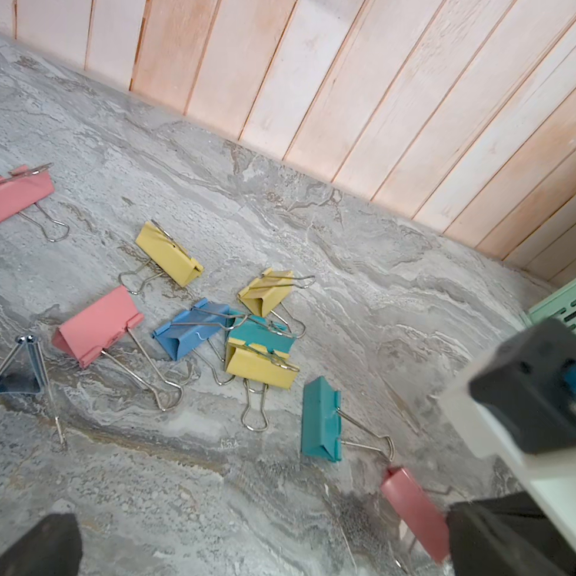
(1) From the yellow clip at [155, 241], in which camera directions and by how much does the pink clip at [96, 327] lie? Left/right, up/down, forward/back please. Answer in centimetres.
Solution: left 1.8 cm, down 5.6 cm and back 6.2 cm
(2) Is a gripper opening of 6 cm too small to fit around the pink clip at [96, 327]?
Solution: no
